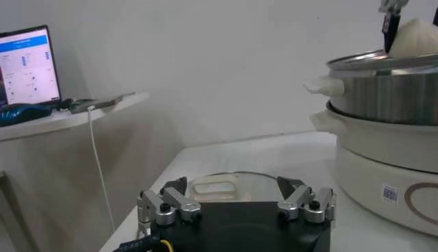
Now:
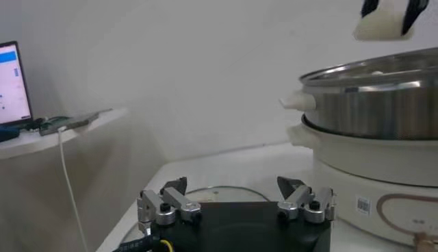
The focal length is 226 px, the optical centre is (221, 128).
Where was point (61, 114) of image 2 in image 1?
[87, 97]
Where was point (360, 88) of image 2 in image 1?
[393, 71]
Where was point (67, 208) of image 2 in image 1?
[91, 186]
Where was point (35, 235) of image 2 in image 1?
[62, 209]
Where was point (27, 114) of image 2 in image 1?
[56, 95]
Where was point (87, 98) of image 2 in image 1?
[111, 82]
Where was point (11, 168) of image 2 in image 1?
[42, 146]
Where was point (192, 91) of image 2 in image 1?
[213, 77]
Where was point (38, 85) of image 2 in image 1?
[66, 68]
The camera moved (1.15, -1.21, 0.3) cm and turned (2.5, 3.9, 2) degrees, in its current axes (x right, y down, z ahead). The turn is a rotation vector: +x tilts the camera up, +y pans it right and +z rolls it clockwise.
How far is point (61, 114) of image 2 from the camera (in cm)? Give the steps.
Same point in image 1: (87, 97)
Lens distortion: small
With the camera's turn undone = (87, 97) rotated by (-2.5, -3.9, -2) degrees = (65, 111)
Disparity in x = 65 - 61 = 4 px, too small to triangulate
Depth by eye ≈ 75.1 cm
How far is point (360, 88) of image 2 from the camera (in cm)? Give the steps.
Same point in image 1: (393, 71)
Lens distortion: small
With the camera's turn undone = (393, 71) rotated by (-2.5, -3.9, -2) degrees = (367, 78)
Disparity in y = 78 - 88 = -10 px
Pixels from centre = 78 - 128 = -50 px
Depth = (focal length · move down - pixels from centre · move ahead) / disparity = (226 · (-1.21) - (-50) · 0.3) / (-10) = (-273.46 - (-15)) / (-10) = -258.46 / (-10) = 25.8 cm
